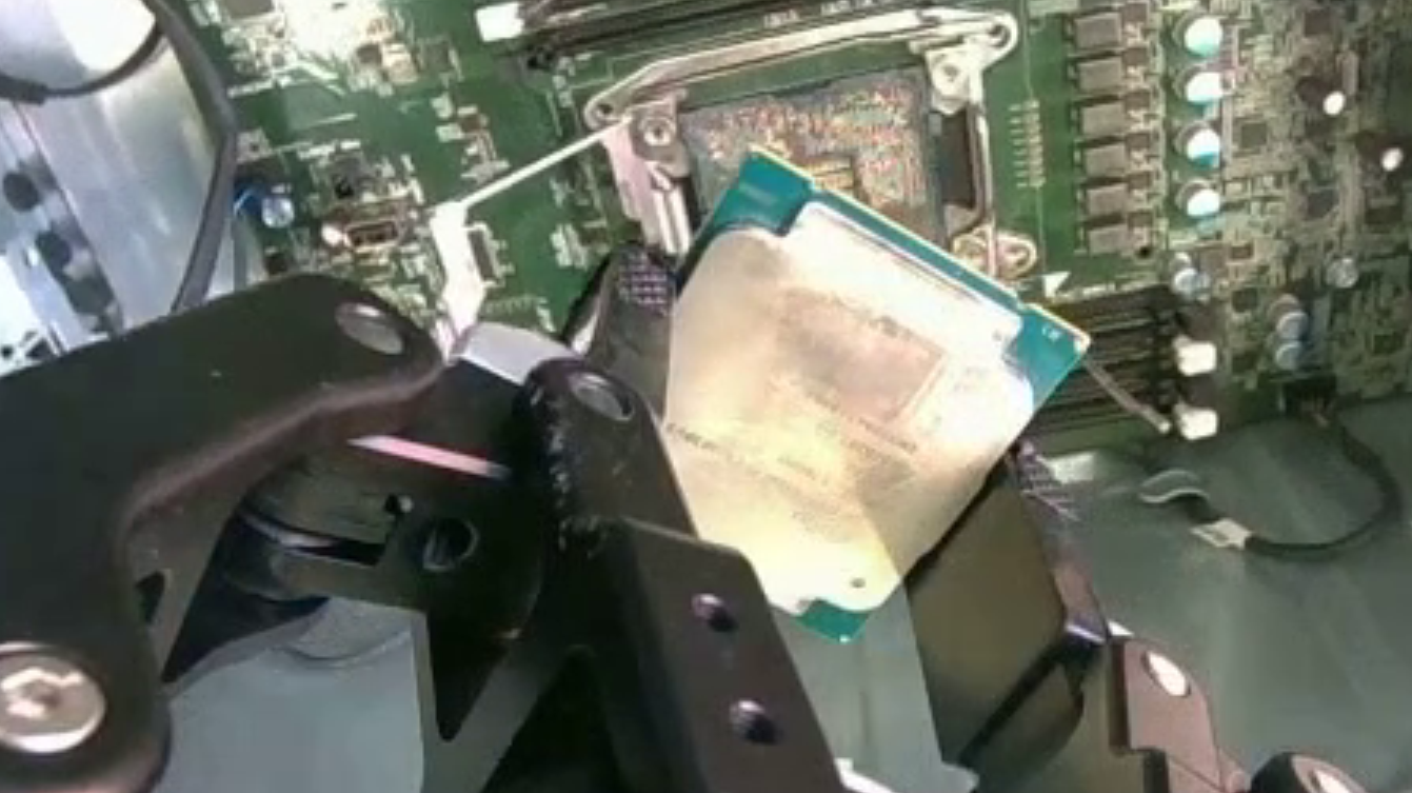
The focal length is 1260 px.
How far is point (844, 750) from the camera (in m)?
0.280
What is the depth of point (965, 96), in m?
0.293
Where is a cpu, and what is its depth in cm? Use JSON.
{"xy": [819, 396], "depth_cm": 14.2}
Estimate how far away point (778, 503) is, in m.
0.149
